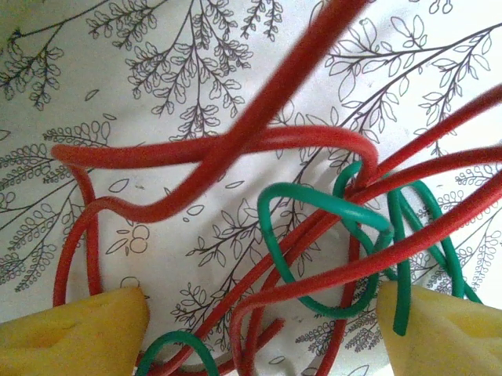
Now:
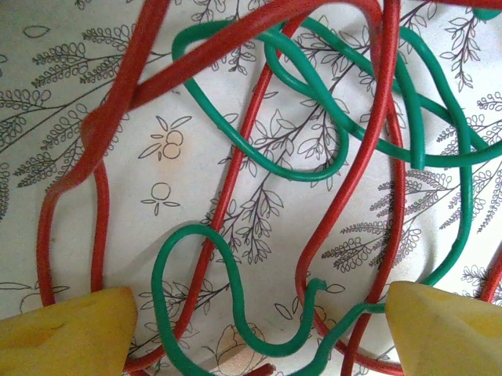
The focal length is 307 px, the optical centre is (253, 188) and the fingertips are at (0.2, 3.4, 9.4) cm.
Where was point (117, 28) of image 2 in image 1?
[77, 127]
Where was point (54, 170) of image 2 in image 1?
[23, 269]
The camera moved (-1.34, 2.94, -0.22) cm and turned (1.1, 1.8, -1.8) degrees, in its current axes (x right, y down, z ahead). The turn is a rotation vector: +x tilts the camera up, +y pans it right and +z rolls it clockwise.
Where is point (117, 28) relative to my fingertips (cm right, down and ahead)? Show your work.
Same point in image 1: (77, 127)
Lens distortion: small
With the camera's turn undone = (77, 127) rotated by (-1.1, -1.8, 1.8) degrees = (67, 126)
Parallax in y = 126 - 28 = 98 px
Pixels from centre = 126 - 188 = -62 px
Depth = (focal length · move down - pixels from centre · move ahead) / parallax = (307 · 2.94 - (-62) · (-0.22)) / 98 = (902.58 - 13.64) / 98 = 888.94 / 98 = 9.1 cm
Right of the camera = (x - centre x) · depth / focal length = (117 - 253) · 9.1 / 307 = -4.0 cm
Down from the camera = (y - centre y) · depth / focal length = (28 - 188) · 9.1 / 307 = -4.7 cm
From the fingertips = (right, down, depth) - fingertips = (-4.0, -4.7, 9.1) - (0.2, 3.4, 9.4) = (-4.2, -8.1, -0.3) cm
Between the fingers? no
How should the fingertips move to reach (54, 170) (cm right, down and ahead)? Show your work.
Same point in image 1: (23, 269)
Lens distortion: small
With the camera's turn undone = (23, 269) rotated by (-1.1, -1.8, 1.8) degrees = (4, 270)
Parallax in y = 270 - 170 = 100 px
Pixels from centre = 270 - 188 = 82 px
Depth = (focal length · move down - pixels from centre · move ahead) / parallax = (307 · 2.94 - 82 · (-0.22)) / 100 = (902.58 - (-18.04)) / 100 = 920.62 / 100 = 9.2 cm
Right of the camera = (x - centre x) · depth / focal length = (54 - 253) · 9.2 / 307 = -6.0 cm
Down from the camera = (y - centre y) · depth / focal length = (170 - 188) · 9.2 / 307 = -0.5 cm
From the fingertips = (right, down, depth) - fingertips = (-6.0, -0.5, 9.2) - (0.2, 3.4, 9.4) = (-6.2, -3.9, -0.2) cm
Between the fingers? no
